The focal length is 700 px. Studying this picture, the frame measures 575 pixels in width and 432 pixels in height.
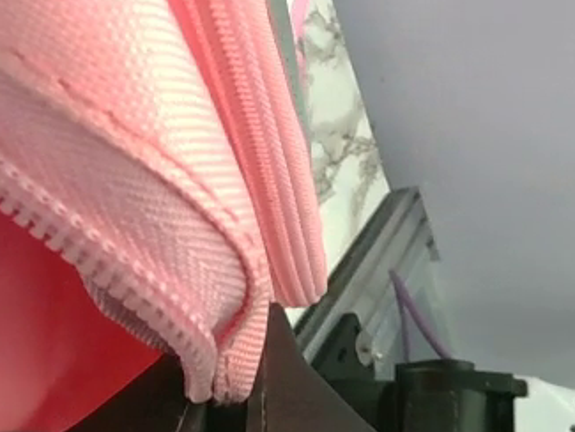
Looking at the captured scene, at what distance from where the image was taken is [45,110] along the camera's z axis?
0.09 metres

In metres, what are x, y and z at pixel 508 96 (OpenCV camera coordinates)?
(0.207, -0.112, 0.655)

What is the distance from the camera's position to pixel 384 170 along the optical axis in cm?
74.8

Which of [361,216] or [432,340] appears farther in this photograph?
[432,340]

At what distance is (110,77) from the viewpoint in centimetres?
8.7

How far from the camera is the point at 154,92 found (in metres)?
0.09

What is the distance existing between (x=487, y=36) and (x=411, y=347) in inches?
12.14

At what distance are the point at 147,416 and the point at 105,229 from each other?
0.03m

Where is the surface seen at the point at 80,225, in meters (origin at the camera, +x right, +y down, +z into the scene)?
(-0.027, 0.001, 0.091)

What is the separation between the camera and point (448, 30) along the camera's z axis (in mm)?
647

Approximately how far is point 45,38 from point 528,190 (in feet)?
2.18

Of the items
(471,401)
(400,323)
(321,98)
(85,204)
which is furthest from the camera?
(400,323)

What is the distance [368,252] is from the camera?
0.64 m

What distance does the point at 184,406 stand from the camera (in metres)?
0.09

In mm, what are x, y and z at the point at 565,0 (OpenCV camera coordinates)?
(236, -183, 595)

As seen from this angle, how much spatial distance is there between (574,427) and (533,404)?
0.089ft

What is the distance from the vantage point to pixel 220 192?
0.10 meters

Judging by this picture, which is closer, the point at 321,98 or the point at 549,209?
the point at 321,98

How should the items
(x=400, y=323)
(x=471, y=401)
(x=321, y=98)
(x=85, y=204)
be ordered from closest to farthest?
(x=85, y=204) < (x=471, y=401) < (x=321, y=98) < (x=400, y=323)

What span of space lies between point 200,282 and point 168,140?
21 millimetres

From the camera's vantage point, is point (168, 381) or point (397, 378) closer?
point (168, 381)

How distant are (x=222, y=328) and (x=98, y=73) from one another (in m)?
0.04

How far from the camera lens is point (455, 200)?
73.3 cm
